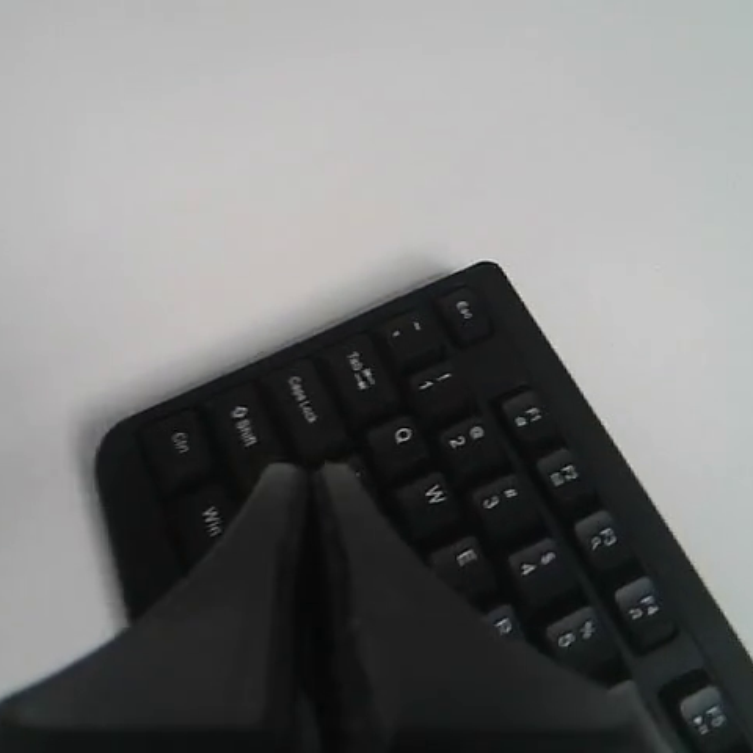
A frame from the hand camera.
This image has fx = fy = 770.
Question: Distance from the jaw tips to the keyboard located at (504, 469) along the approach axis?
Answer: Only counting the approach direction, the keyboard located at (504, 469) is forward of the fingertip plane by 9.2 centimeters.

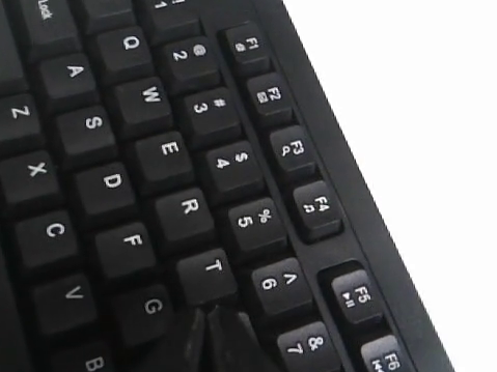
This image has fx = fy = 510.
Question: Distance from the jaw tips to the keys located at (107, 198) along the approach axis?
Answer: Only counting the approach direction, the keys located at (107, 198) is forward of the fingertip plane by 3.8 centimeters.

